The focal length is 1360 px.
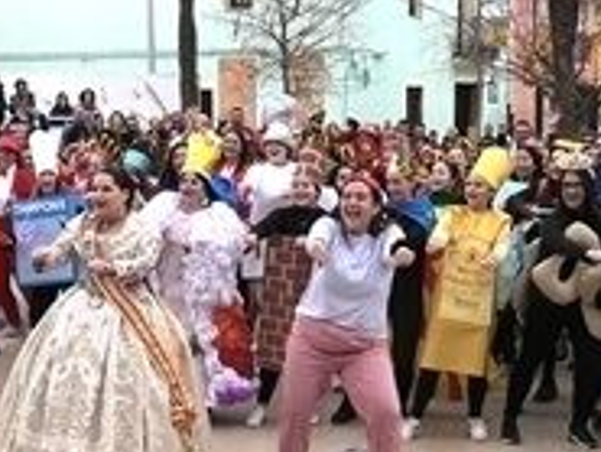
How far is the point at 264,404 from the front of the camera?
29.6ft

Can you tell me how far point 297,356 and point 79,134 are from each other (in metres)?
9.71

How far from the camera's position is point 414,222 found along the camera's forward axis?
7.89m

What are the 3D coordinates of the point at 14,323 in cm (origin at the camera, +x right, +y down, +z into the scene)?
(-240, 82, 1158)

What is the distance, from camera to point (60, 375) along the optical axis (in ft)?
21.5

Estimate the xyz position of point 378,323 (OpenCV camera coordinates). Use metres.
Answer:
(0.38, 0.48, 6.66)

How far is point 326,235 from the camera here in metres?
6.71

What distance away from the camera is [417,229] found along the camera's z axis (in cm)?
786

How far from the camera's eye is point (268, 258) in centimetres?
867

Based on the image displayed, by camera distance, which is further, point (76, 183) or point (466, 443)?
point (76, 183)

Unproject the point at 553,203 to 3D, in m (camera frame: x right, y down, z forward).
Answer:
(1.57, -0.14, 8.37)

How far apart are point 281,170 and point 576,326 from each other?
104 inches

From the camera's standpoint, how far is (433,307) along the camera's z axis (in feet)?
27.2

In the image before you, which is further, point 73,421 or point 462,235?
point 462,235

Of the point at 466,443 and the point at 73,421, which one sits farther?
the point at 466,443

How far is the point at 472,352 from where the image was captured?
8.21m

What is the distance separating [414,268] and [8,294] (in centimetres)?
430

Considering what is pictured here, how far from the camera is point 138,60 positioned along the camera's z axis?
131ft

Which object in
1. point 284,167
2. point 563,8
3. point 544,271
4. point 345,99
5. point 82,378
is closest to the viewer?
point 82,378

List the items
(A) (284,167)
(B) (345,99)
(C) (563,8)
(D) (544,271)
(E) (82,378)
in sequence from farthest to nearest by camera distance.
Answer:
(B) (345,99) → (C) (563,8) → (A) (284,167) → (D) (544,271) → (E) (82,378)

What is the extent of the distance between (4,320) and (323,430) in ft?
14.3

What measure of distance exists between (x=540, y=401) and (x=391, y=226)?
9.87 feet

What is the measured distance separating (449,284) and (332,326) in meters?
1.75
